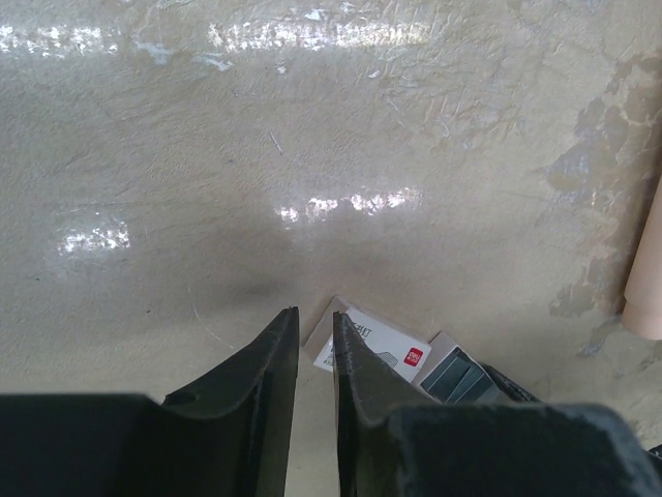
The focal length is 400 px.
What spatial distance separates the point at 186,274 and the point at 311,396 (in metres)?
0.090

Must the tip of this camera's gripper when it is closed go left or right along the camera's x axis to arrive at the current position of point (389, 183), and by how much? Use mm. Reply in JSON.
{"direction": "right", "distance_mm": 30}

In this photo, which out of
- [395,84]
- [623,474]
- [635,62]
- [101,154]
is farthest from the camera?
[635,62]

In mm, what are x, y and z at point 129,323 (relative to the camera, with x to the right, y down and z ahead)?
(-83, 28, 159)

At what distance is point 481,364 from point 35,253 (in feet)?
0.730

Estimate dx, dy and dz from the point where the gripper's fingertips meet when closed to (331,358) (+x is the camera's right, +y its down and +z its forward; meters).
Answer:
(0.005, 0.023, 0.033)

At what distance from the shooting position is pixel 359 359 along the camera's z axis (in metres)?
0.094

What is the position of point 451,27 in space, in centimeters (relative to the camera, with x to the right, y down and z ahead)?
(4.5, -8.8, 15.7)

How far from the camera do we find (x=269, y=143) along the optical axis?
0.151 m

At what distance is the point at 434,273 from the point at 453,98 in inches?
3.21

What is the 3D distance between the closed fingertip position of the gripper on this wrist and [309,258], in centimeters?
3.4

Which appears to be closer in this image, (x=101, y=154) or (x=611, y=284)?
(x=101, y=154)

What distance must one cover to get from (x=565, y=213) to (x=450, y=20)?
12.0cm

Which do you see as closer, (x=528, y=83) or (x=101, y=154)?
(x=101, y=154)

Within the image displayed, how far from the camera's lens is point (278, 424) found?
9.0cm

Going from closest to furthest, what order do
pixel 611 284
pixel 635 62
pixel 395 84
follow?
pixel 395 84, pixel 635 62, pixel 611 284

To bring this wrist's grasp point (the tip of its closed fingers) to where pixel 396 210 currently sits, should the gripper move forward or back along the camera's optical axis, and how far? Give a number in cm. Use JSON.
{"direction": "forward", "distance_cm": 3.1}

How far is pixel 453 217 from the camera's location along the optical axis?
19.1 centimetres

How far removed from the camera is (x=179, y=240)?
0.153 m

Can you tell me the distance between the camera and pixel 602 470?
0.030m

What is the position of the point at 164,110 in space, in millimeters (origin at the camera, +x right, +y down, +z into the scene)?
(-59, -48, 136)

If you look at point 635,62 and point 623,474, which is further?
point 635,62

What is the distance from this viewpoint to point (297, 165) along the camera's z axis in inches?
6.20

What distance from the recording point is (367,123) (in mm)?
160

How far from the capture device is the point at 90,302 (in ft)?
0.496

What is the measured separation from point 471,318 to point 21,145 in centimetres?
20.9

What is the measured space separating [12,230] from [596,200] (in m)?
0.265
